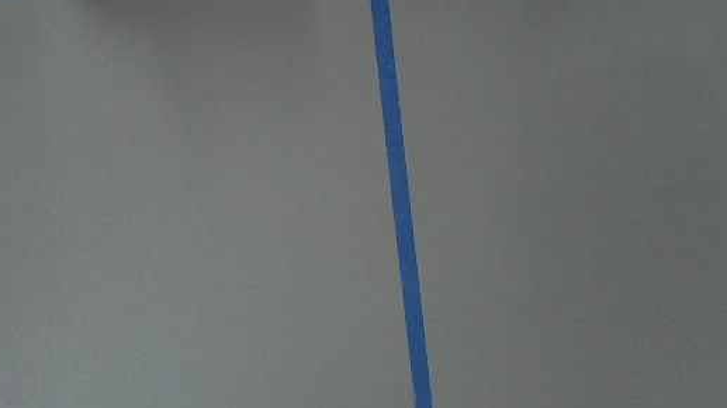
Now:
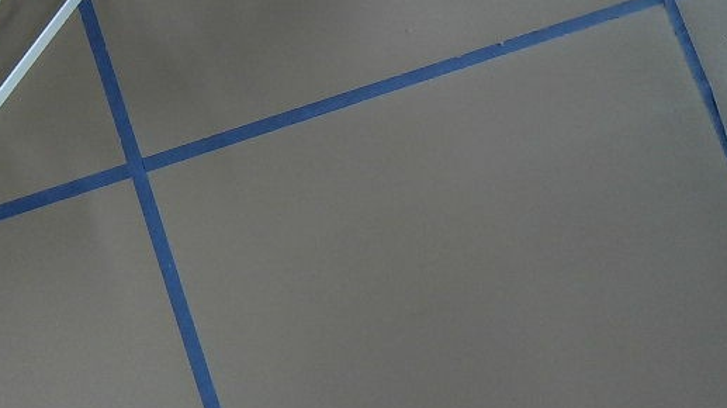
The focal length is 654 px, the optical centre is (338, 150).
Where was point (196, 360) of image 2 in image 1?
[395, 181]
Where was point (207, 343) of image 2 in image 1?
[412, 165]
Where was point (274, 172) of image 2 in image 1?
out of view
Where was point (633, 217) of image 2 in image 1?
out of view
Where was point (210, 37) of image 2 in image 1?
out of view
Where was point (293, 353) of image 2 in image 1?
[506, 200]
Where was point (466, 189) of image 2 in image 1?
out of view
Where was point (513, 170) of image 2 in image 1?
out of view
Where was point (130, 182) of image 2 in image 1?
out of view
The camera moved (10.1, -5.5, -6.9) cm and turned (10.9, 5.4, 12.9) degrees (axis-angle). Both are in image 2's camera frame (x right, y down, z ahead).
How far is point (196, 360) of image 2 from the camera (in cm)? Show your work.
In image 1: (395, 181)
Lens distortion: small
With the camera's turn undone = (395, 181) rotated by (-10.9, -5.4, -12.9) degrees = (354, 300)
Shift in x = 354 - 196 = 158 px
Pixels from centre = 354 - 338 = 16 px
Depth = (focal length * move right - pixels from centre * move ahead) / shift = (654 * 10.1 - 16 * (-6.9)) / 158 = (6605.4 - (-110.4)) / 158 = 6715.8 / 158 = 42.5 cm
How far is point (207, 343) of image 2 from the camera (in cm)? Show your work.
In image 1: (412, 165)
Lens distortion: small
With the camera's turn undone = (412, 165) rotated by (-10.9, -5.4, -12.9) degrees = (367, 280)
Shift in x = 367 - 207 = 160 px
Pixels from centre = 367 - 338 = 29 px
Depth = (focal length * move right - pixels from centre * move ahead) / shift = (654 * 10.1 - 29 * (-6.9)) / 160 = (6605.4 - (-200.1)) / 160 = 6805.5 / 160 = 42.5 cm
